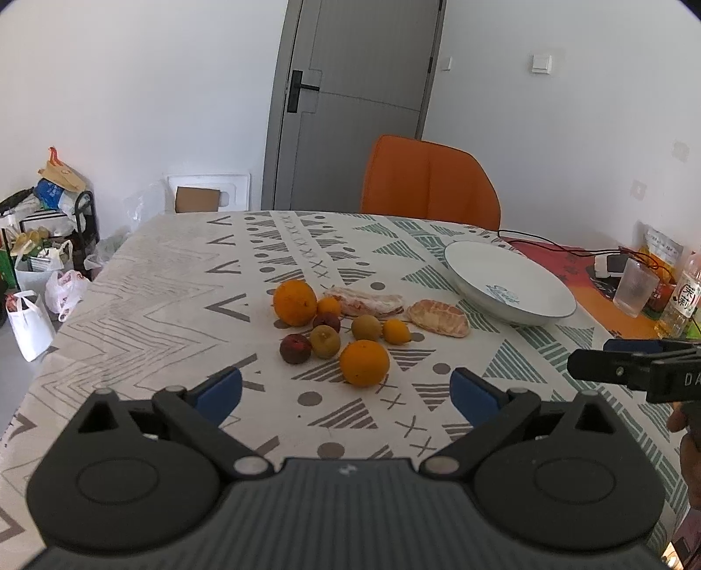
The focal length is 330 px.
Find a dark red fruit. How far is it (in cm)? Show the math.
Location: (295, 349)
Opposite edges: (279, 349), (311, 349)
Size in pixels = 311 − 279 = 32 px
Real size ≈ 2.6 cm
Depth = focal length × real size ÷ size in pixels = 330 × 2.6 ÷ 32 = 26.8 cm
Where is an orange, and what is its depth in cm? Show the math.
Location: (363, 361)
Opposite edges: (340, 367), (389, 358)
Size in pixels = √((389 − 340)² + (367 − 358)²) = 50 px
Real size ≈ 3.9 cm
Depth = focal length × real size ÷ size in pixels = 330 × 3.9 ÷ 50 = 25.7 cm
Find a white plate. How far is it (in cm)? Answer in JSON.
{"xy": [509, 286], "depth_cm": 45.0}
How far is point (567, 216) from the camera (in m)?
0.917
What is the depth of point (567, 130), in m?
0.846
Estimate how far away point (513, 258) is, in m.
0.482
